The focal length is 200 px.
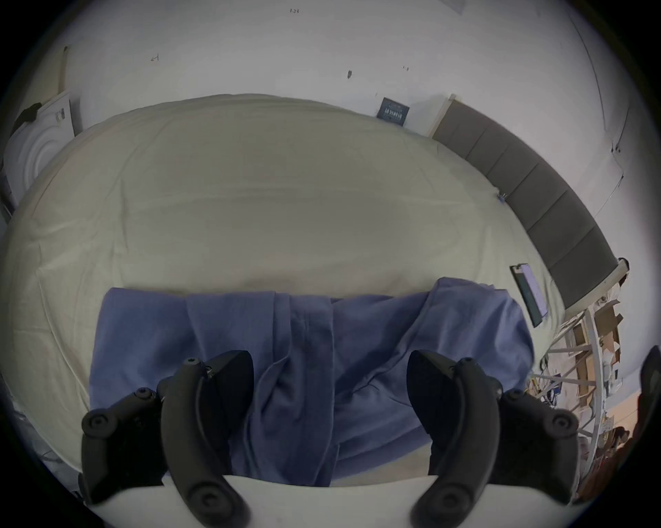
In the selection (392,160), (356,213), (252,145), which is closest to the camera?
(356,213)

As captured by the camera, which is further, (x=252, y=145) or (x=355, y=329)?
(x=252, y=145)

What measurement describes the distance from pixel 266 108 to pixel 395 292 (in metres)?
0.627

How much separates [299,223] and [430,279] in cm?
17.5

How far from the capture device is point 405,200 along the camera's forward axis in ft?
1.030

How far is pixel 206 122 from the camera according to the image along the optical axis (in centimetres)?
32.0

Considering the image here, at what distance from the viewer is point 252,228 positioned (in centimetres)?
19.1

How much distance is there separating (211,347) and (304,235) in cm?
14.1

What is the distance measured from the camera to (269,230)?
0.642ft

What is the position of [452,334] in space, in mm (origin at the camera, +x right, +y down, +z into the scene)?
(100, 58, 135)

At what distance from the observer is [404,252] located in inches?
9.39

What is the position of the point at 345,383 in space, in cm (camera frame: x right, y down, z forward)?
(1.1, 8.5, 12.3)

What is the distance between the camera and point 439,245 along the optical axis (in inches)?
10.82

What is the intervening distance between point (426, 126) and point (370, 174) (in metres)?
1.048

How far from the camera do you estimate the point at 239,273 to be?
161 mm

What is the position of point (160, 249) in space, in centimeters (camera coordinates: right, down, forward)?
(-16.9, -1.6, 14.6)

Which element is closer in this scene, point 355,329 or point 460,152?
point 355,329

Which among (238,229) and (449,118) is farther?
(449,118)

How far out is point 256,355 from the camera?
119 mm

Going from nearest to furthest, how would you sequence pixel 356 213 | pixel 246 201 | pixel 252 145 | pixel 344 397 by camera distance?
pixel 344 397 → pixel 246 201 → pixel 356 213 → pixel 252 145

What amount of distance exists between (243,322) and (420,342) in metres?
0.135

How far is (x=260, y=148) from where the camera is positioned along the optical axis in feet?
0.940

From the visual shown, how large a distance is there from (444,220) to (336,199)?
0.216 metres
